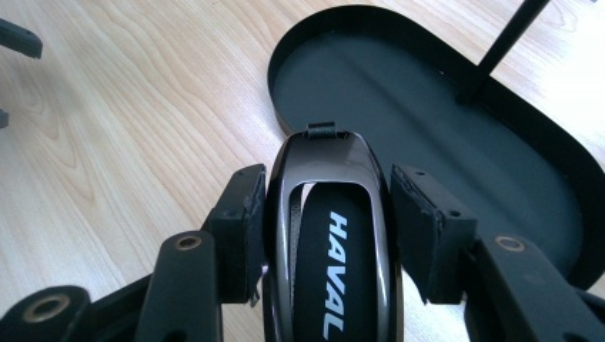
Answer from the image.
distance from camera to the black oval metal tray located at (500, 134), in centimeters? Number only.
26.7
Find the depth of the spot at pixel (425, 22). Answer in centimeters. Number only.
31.6
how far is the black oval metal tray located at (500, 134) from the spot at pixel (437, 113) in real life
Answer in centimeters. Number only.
5.5
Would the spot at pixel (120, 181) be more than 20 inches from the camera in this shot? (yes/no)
No.
